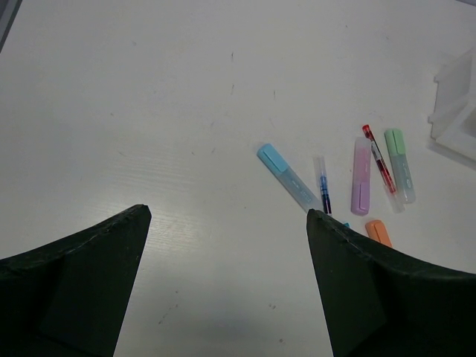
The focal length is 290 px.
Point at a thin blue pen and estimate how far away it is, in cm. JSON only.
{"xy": [323, 193], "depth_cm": 40.6}
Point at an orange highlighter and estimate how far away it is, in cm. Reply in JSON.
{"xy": [378, 233], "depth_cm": 39.7}
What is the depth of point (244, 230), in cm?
37.3
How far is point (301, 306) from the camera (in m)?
0.363
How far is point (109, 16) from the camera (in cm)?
41.4
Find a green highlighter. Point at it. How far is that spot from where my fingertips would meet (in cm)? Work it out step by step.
Where the fingertips would meet: at (226, 214), depth ≈ 14.9 cm
Green highlighter: at (398, 159), depth ≈ 44.0 cm
Ahead = object depth − fingertip depth = 44.0 − 14.9 = 29.1 cm
Right of the fingertips ≈ 24.9 cm
Down from the fingertips ≈ -5.0 cm
Straight-line distance = √(ahead² + right² + down²) = √(29.1² + 24.9² + (-5.0)²) = 38.6 cm
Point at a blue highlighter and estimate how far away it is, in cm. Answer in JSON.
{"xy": [286, 175], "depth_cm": 39.2}
